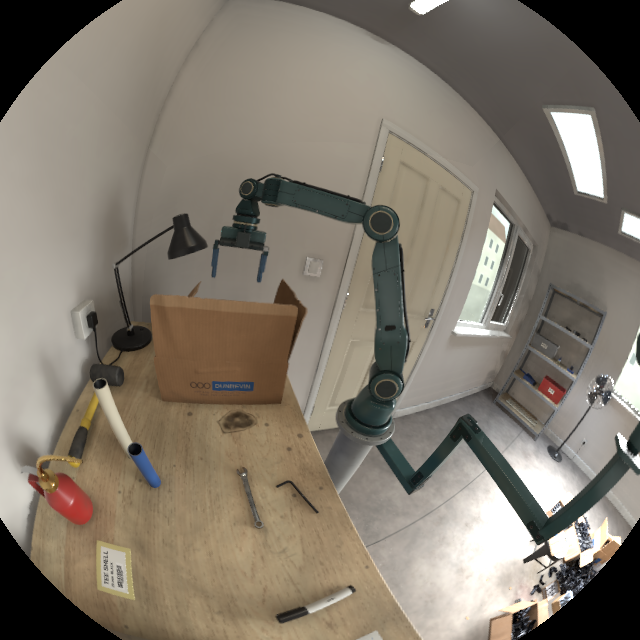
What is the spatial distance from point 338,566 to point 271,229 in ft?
3.539

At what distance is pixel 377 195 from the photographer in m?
0.982

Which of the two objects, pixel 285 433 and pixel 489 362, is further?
pixel 489 362

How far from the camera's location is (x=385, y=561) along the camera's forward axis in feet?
2.254

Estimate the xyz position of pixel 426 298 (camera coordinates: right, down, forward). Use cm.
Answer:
(71.3, -14.4, 139.9)

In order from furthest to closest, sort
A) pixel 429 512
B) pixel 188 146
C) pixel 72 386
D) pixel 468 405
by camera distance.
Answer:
1. pixel 468 405
2. pixel 429 512
3. pixel 188 146
4. pixel 72 386

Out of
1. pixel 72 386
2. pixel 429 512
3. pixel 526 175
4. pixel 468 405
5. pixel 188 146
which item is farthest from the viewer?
pixel 468 405

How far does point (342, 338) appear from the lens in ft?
4.207

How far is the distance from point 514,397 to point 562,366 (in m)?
0.987

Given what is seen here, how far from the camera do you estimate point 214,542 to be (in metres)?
0.216

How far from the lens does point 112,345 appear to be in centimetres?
55.6

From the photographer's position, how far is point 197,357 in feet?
1.483

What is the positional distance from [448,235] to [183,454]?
1.666m

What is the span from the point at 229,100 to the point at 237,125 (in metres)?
0.141

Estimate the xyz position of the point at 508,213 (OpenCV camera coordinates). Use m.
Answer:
(1.846, -1.043, 1.501)

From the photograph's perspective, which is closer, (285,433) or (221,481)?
(221,481)

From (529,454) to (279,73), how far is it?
3.764 metres

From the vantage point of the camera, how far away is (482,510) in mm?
948

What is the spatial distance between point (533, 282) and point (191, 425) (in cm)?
373.8

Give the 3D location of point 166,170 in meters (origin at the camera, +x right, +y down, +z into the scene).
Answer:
(-0.616, -0.600, 0.621)

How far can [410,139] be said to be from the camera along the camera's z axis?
2.853ft

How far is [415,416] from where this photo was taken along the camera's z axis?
1965mm

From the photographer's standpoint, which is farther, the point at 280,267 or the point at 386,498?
the point at 386,498
